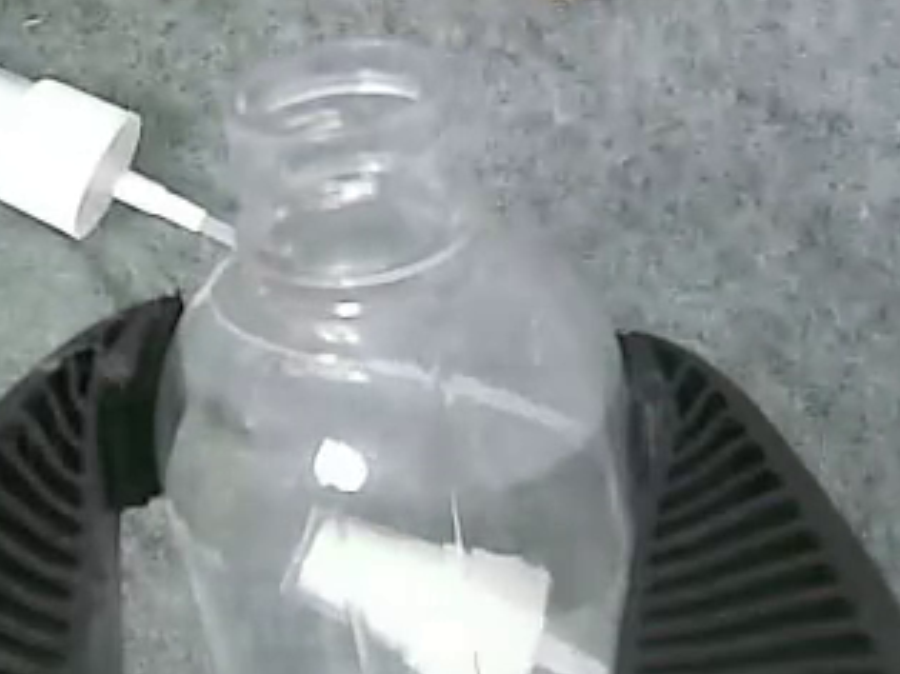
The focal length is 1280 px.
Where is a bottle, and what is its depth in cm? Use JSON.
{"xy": [392, 418], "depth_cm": 12.4}
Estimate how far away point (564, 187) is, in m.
0.233
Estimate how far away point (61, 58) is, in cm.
23.1
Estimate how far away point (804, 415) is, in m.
0.230
